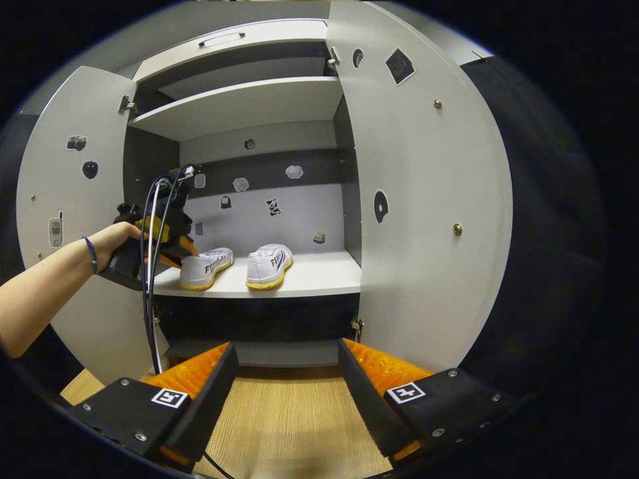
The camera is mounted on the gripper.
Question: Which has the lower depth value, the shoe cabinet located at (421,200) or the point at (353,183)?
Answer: shoe cabinet located at (421,200)

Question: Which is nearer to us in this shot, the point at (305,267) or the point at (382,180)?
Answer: point at (382,180)

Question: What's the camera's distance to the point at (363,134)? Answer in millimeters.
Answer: 274

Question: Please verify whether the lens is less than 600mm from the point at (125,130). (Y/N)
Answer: Y

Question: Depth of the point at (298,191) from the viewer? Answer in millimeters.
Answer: 613

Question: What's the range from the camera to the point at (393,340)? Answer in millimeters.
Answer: 223

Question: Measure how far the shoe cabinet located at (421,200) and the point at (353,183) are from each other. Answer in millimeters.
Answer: 313

